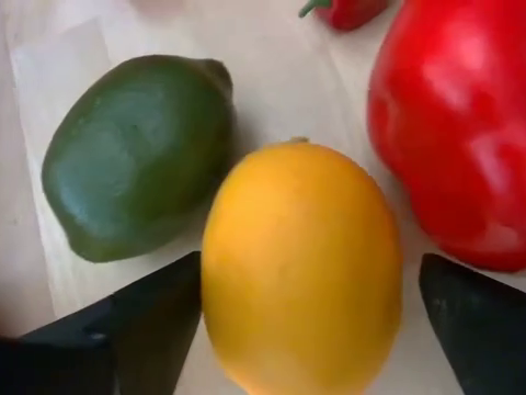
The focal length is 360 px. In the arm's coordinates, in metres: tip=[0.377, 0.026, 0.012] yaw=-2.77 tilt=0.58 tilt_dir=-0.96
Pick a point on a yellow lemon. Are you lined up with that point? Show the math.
Yellow lemon: pixel (302, 263)
Spot straight below the gripper: (316, 263)
Offset right in the picture ≈ -0.001 m
Offset up in the picture ≈ -0.002 m
Picture right, in the arm's axes = (cos(yaw), sin(yaw)) = (cos(-2.77), sin(-2.77)) = (-0.932, -0.363)
Picture up, in the arm's axes = (-sin(yaw), cos(yaw)) = (0.363, -0.932)
Move = offset right · picture right + offset up · picture up = -0.001 · (-0.932, -0.363) + (-0.002) · (0.363, -0.932) = (0.000, 0.002) m
Goal = tip + move = (0.377, 0.026) + (0.000, 0.002) = (0.377, 0.028) m
Length of the move = √(0.000² + 0.002²) = 0.002 m
Lined up (within 0.02 m)? 0.002 < 0.02, so yes
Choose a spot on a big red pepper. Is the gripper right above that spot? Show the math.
Big red pepper: pixel (478, 122)
Spot straight below the gripper: (316, 263)
Offset right in the picture ≈ 0.034 m
Offset up in the picture ≈ 0.024 m
Picture right, in the arm's axes = (cos(yaw), sin(yaw)) = (cos(-2.77), sin(-2.77)) = (-0.932, -0.363)
Picture up, in the arm's axes = (-sin(yaw), cos(yaw)) = (0.363, -0.932)
Move = offset right · picture right + offset up · picture up = 0.034 · (-0.932, -0.363) + 0.024 · (0.363, -0.932) = (-0.023, -0.035) m
Goal = tip + move = (0.377, 0.026) + (-0.023, -0.035) = (0.354, -0.009) m
Length of the move = √((-0.023)² + (-0.035)²) = 0.042 m
Lined up (within 0.02 m)? 0.042 ≥ 0.02, so no
